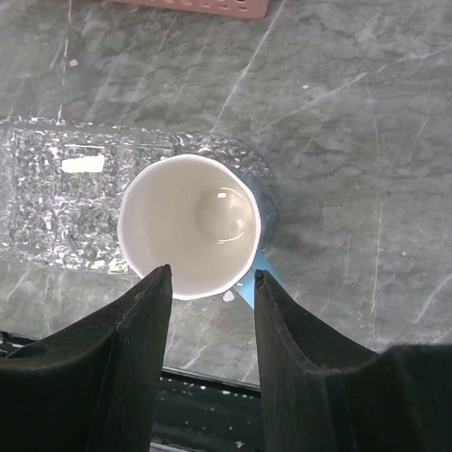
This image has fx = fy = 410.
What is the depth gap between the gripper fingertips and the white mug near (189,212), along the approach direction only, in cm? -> ~13.2 cm
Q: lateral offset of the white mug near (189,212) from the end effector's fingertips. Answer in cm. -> left 2.3 cm
